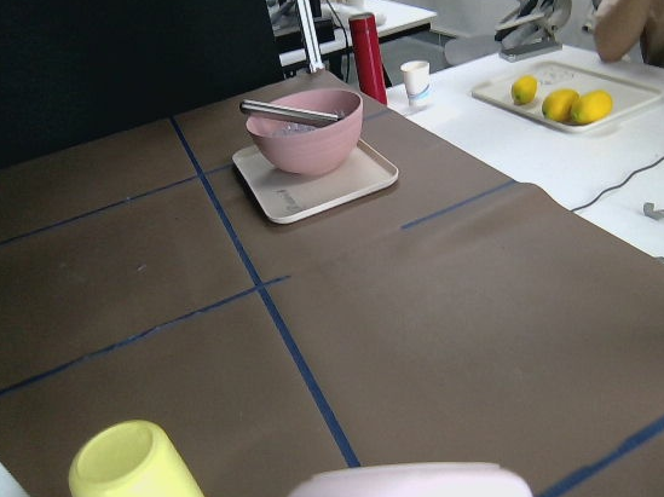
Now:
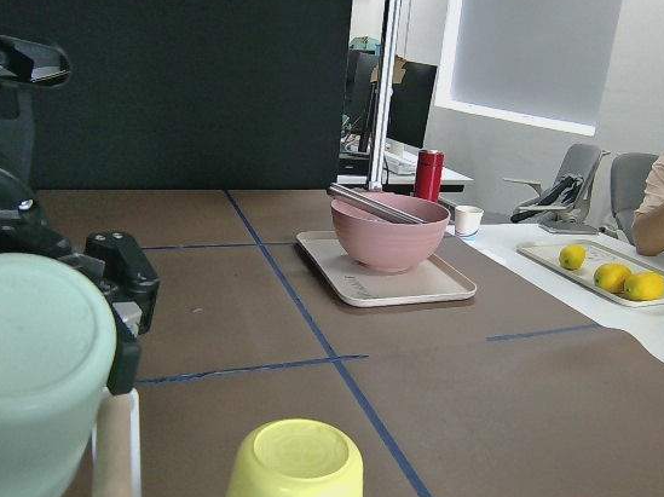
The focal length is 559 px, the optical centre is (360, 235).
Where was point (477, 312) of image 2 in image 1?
[399, 197]
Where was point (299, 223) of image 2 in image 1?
[240, 137]
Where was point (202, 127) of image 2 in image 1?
[125, 61]
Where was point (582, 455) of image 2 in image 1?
[466, 330]
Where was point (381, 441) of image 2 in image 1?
[292, 360]
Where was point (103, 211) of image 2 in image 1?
[57, 177]
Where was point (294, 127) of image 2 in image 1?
[216, 31]
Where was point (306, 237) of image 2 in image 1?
[242, 156]
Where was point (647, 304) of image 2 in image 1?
[595, 125]
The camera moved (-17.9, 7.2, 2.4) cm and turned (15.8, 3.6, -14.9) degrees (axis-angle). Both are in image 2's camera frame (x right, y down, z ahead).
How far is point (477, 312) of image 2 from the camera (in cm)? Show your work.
Match in image 1: (399, 197)
Lens distortion: small
Without the rotation = (399, 197) rotated by (-15.8, -3.6, 14.9) degrees = (353, 358)
Parallax in x = 353 - 477 = -124 px
Pixels from centre = 353 - 360 = -7 px
Depth = (focal length × move right - pixels from centre × move ahead) / parallax = (559 × (-17.9) - (-7) × 2.4) / (-124) = (-10006.1 - (-16.8)) / (-124) = -9989.3 / (-124) = 80.6 cm
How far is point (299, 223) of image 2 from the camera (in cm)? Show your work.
Match in image 1: (240, 137)
Lens distortion: small
Without the rotation = (240, 137) rotated by (-15.8, -3.6, 14.9) degrees = (215, 258)
Parallax in x = 215 - 299 = -84 px
Pixels from centre = 215 - 360 = -145 px
Depth = (focal length × move right - pixels from centre × move ahead) / parallax = (559 × (-17.9) - (-145) × 2.4) / (-84) = (-10006.1 - (-348)) / (-84) = -9658.1 / (-84) = 115.0 cm
